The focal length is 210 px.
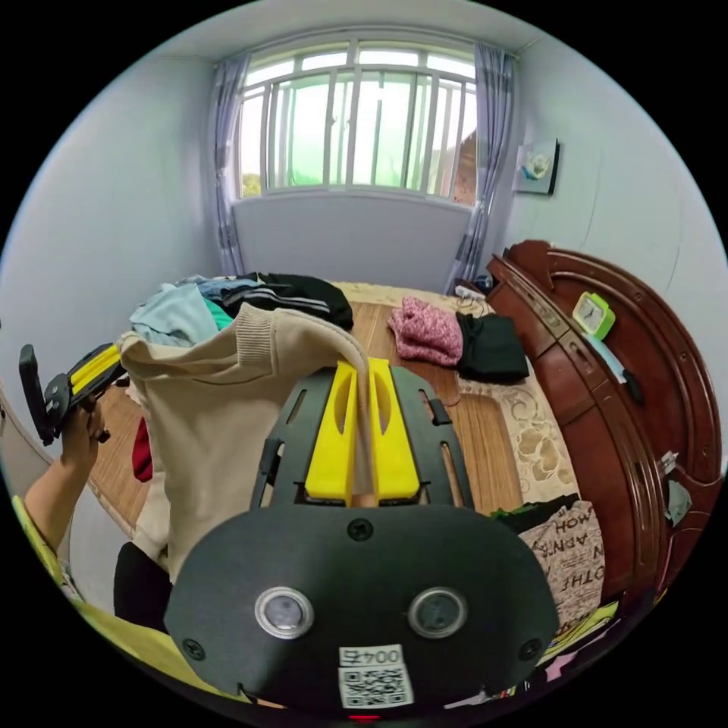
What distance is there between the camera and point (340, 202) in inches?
68.30

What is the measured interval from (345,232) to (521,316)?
1.81 meters

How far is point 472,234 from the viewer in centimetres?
165.6

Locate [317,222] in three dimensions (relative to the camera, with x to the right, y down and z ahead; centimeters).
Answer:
(-45.0, -155.5, 189.3)

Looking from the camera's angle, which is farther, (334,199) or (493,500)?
(334,199)

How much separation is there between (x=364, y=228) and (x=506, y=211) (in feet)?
4.82

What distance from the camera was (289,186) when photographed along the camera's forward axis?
1.70 m

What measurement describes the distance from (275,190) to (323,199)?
24.10 inches

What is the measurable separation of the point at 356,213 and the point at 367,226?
17.8 cm

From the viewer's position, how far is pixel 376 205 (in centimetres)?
170.7

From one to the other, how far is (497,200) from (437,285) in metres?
1.13

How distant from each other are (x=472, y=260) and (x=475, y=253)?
0.269ft

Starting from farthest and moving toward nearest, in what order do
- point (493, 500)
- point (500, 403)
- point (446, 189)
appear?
1. point (446, 189)
2. point (500, 403)
3. point (493, 500)

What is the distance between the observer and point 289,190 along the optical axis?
5.655ft

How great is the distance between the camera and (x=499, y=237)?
1.61 metres

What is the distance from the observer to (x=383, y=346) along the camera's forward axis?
1.02 meters

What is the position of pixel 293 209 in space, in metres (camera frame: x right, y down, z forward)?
(-0.709, -1.717, 1.822)

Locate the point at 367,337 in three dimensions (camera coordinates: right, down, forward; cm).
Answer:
(3.8, -16.4, 106.2)

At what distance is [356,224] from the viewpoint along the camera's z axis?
1.85m

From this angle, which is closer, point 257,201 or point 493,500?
point 493,500

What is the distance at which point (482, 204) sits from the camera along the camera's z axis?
146.4 cm

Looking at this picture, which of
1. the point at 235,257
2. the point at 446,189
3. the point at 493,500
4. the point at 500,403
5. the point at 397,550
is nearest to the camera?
the point at 397,550

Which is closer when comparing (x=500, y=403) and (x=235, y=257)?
(x=500, y=403)
